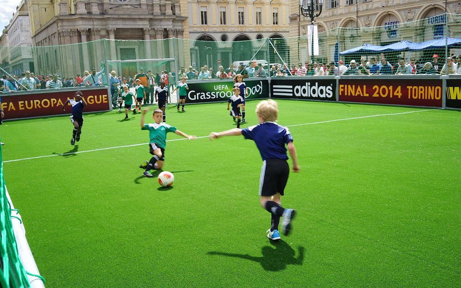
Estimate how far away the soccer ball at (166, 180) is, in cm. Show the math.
Edge pixels: (157, 179), (174, 179)
Real size ≈ 29.9 cm
Size in pixels = 174 - 157 = 17 px
Focal length ≈ 430 px
Depth = focal length × real size / size in pixels = 430 × 29.9 / 17 = 756.3 cm
